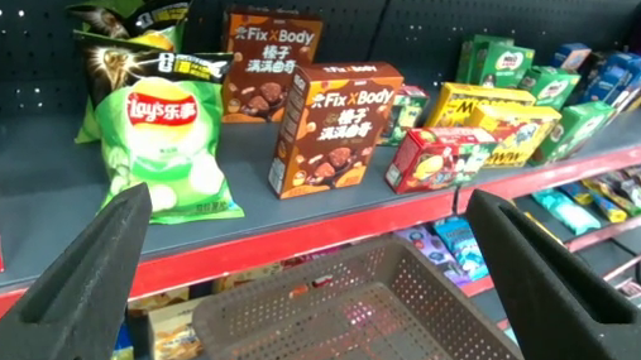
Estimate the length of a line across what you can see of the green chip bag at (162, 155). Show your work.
Actual size ≈ 19.4 cm
Opposite edges: (155, 49), (167, 223)
Apparent size = sqrt((167 - 155)^2 + (223 - 49)^2) = 174 px
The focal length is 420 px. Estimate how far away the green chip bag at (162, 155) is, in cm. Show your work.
Depth = focal length * actual size / apparent size = 420 * 19.4 / 174 = 46.8 cm
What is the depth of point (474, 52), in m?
0.860
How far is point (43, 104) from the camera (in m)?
0.579
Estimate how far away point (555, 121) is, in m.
0.695
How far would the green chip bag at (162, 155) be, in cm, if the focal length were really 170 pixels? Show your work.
Depth = focal length * actual size / apparent size = 170 * 19.4 / 174 = 19.0 cm
